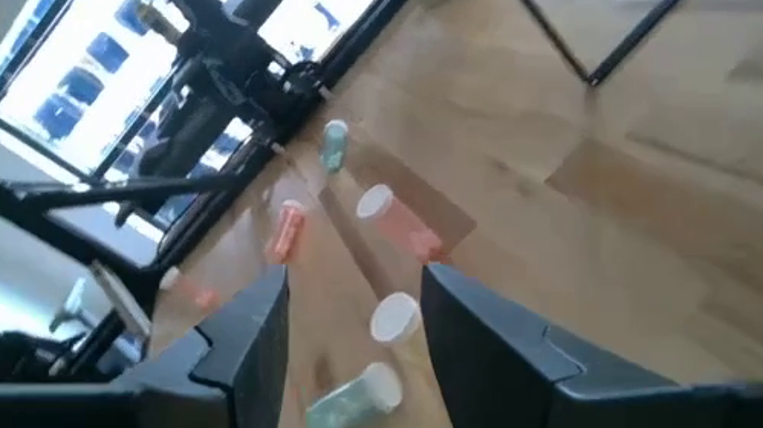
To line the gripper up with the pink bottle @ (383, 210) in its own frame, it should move 32 mm right and 65 mm down.
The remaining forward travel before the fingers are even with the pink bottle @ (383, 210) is 204 mm.
